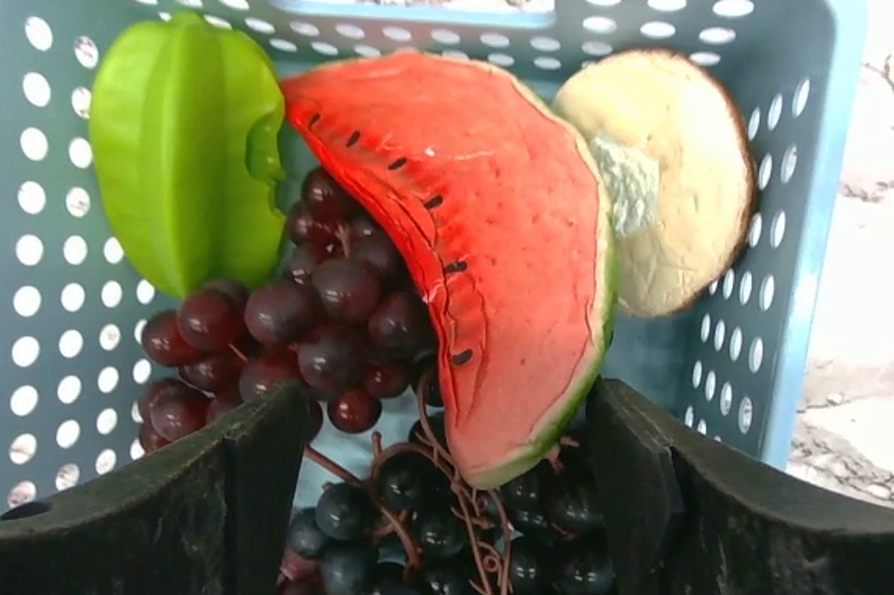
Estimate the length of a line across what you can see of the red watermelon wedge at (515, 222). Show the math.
Real size ≈ 5.3 cm
Edge pixels: (412, 273), (600, 181)
Size in pixels = √((600 − 412)² + (273 − 181)²) = 209 px
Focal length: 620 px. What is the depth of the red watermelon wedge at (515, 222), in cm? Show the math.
Depth = focal length × real size ÷ size in pixels = 620 × 5.3 ÷ 209 = 15.7 cm
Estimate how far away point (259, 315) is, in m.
0.161
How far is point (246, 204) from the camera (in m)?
0.198
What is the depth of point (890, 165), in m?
0.200
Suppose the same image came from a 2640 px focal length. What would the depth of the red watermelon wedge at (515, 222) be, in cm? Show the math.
Depth = focal length × real size ÷ size in pixels = 2640 × 5.3 ÷ 209 = 66.9 cm
